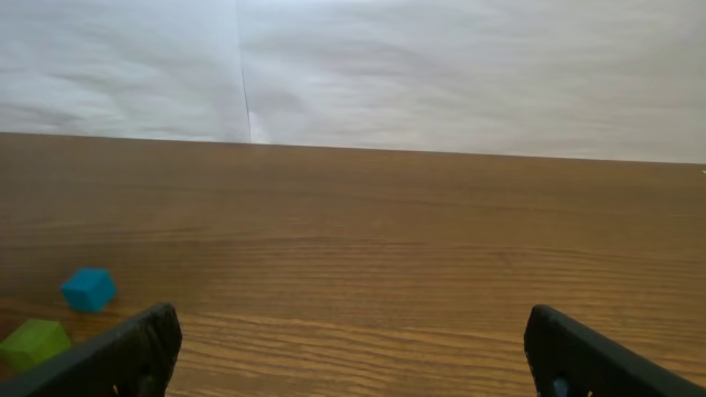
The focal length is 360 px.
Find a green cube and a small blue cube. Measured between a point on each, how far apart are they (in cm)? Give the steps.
Green cube: at (32, 342), depth ≈ 25.8 cm
Small blue cube: at (89, 289), depth ≈ 30.7 cm
Gap across the image ≈ 2.7 cm
Depth gap = 30.7 - 25.8 = 4.9 cm
Distance = √(gap across the image² + depth gap²) = √(2.7² + 4.9²) = 5.6 cm
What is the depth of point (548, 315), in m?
0.087
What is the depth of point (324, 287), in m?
0.348
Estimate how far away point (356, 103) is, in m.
0.593
